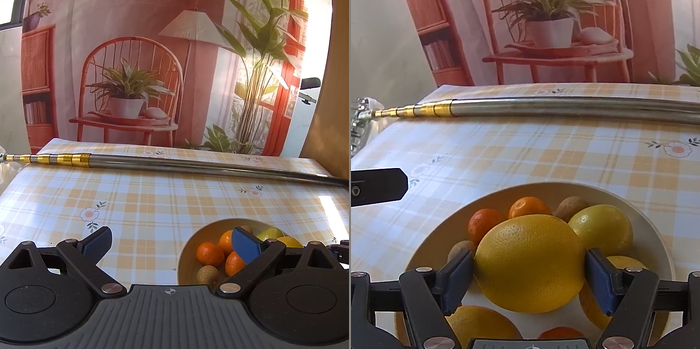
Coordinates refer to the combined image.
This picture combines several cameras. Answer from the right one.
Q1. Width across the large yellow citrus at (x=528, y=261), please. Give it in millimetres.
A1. Approx. 45 millimetres.

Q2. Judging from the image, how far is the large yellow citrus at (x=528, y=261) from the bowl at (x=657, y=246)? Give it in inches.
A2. Approx. 4.6 inches.

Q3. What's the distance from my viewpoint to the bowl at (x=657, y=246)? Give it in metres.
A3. Approx. 0.192 metres.

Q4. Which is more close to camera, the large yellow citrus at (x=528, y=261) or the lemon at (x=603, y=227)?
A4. The large yellow citrus.

